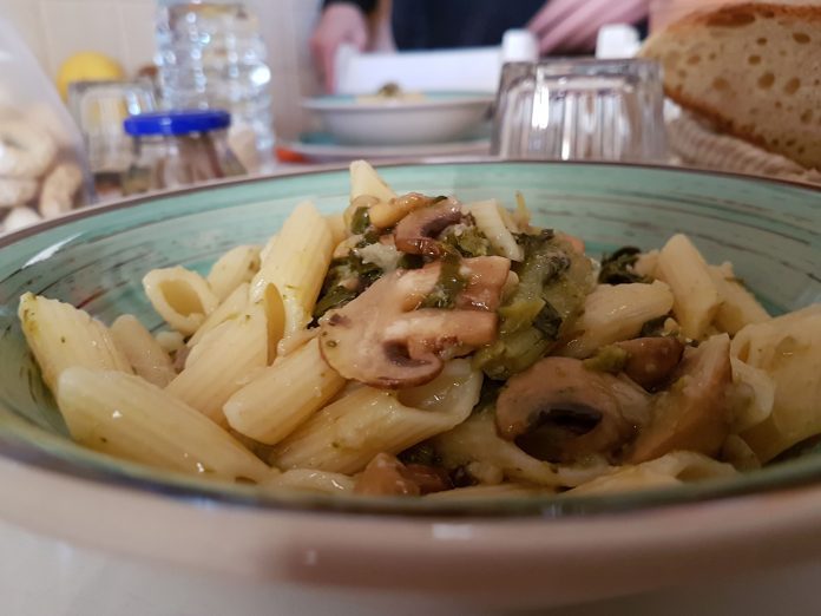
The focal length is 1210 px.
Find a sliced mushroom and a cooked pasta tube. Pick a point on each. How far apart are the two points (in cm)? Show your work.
Sliced mushroom: at (407, 328), depth: about 27.0 cm
Cooked pasta tube: at (149, 426), depth: about 26.2 cm
Difference across the image: about 6.0 cm
Depth difference = 27.0 - 26.2 = 0.8 cm
Total distance = sqrt(difference across the image^2 + depth difference^2) = sqrt(6.0^2 + 0.8^2) = 6.1 cm
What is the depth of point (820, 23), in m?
0.402
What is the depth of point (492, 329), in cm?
26.8
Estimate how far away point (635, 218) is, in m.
0.355
